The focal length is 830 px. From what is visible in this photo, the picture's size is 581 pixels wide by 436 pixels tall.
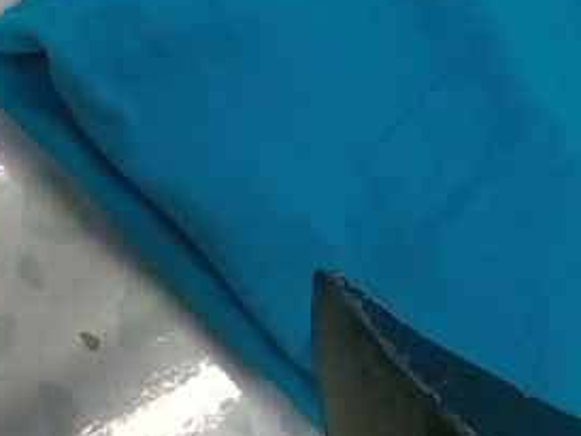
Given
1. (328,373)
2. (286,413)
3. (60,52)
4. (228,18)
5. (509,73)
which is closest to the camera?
(328,373)

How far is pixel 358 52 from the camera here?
8.08 inches

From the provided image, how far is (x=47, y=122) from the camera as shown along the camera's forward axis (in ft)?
0.541

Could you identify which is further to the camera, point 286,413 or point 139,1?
point 286,413

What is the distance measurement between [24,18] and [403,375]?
99mm

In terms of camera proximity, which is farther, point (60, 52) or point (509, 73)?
point (509, 73)

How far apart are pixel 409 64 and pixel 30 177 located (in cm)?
10.0

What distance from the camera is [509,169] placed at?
0.231 meters

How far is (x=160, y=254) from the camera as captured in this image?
0.182 metres

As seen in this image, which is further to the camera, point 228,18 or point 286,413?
point 286,413

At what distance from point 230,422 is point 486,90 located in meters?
0.109

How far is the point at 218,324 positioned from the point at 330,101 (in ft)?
0.194

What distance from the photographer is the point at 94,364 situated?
18.1cm

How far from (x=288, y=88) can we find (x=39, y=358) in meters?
0.082

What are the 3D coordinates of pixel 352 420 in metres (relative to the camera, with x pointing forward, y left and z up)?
(0.117, -0.008, -0.027)

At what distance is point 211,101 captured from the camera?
18.0cm

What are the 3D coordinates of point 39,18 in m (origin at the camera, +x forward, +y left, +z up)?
(0.151, 0.048, 0.038)

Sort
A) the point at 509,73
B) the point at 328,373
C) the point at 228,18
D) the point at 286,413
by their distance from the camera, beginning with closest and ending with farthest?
the point at 328,373
the point at 228,18
the point at 286,413
the point at 509,73

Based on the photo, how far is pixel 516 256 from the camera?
0.233 m

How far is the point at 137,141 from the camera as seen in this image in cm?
16.7

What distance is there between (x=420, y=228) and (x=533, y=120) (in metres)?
0.049

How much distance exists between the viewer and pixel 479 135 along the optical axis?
226 millimetres

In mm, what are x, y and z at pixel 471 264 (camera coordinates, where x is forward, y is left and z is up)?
(224, -46, -12)
